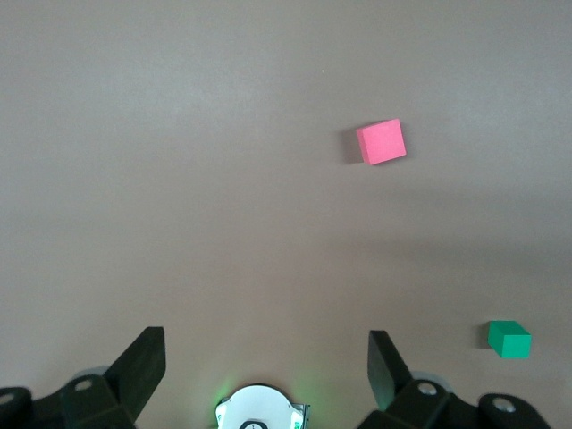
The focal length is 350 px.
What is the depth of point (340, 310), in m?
0.688
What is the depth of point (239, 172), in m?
0.632
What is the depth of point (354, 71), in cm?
58.3
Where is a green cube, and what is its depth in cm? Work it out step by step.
Pixel: (509, 339)
Edge pixels: (509, 321), (509, 357)
Span in pixels = 357 - 321 = 36 px
Real span ≈ 6.8 cm
Distance = focal length * real span / span in pixels = 350 * 6.8 / 36 = 66.1 cm
